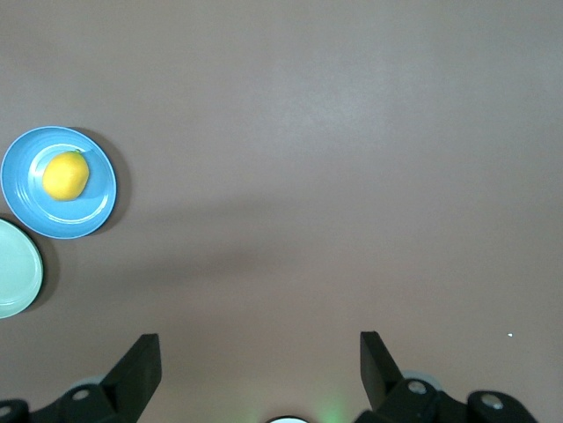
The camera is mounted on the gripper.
what is distance of the blue plate at (75, 218) to the camera
Tell me briefly. Answer: Close to 617 millimetres.
Am I right that the lemon at (67, 172) is wider than 130 millimetres? Answer: no
How far does the camera sit from the lemon at (67, 172)? Tell me briefly. Answer: Estimated at 552 millimetres.
